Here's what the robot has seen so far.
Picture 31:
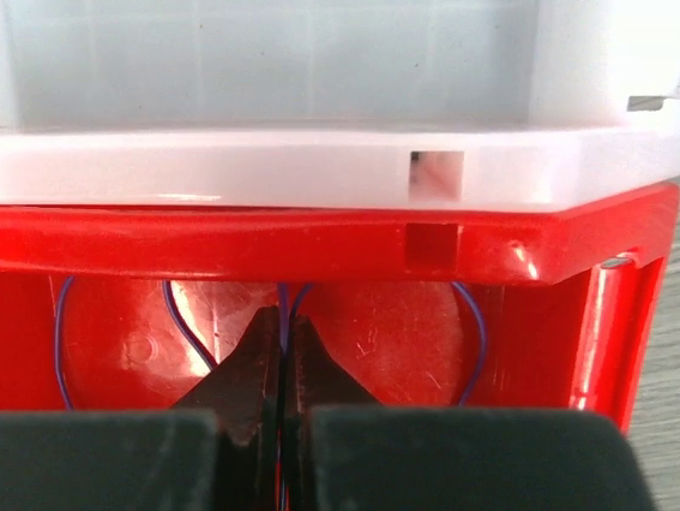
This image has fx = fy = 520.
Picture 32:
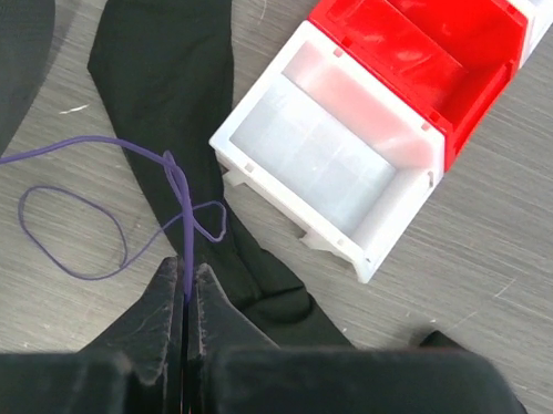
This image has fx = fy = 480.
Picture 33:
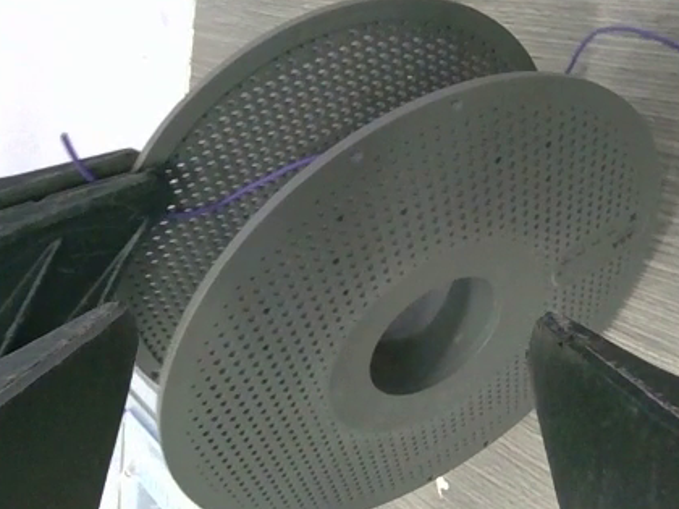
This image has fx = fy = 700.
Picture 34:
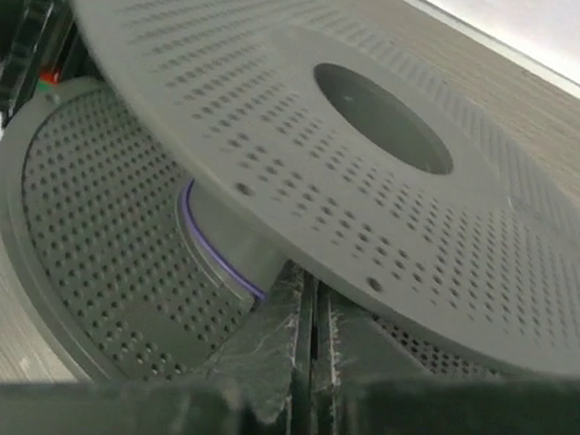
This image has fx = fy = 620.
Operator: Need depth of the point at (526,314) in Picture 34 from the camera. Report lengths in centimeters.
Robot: 13.7 cm or so.
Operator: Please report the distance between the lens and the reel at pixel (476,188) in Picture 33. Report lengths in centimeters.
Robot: Approximately 20.1 cm.
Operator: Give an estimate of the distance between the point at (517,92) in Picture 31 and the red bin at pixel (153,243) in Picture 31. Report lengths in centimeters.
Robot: I get 10.7 cm.
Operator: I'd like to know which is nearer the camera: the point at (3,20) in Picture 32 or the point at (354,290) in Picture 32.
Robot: The point at (3,20) in Picture 32.
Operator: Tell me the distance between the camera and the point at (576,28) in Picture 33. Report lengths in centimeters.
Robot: The depth is 31.1 cm.
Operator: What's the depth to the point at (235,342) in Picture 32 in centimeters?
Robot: The camera is 8.4 cm from the point at (235,342) in Picture 32.
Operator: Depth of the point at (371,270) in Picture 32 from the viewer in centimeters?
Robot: Its depth is about 41.4 cm.
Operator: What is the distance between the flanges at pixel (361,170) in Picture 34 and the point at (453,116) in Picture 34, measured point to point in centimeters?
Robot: Around 9.0 cm.
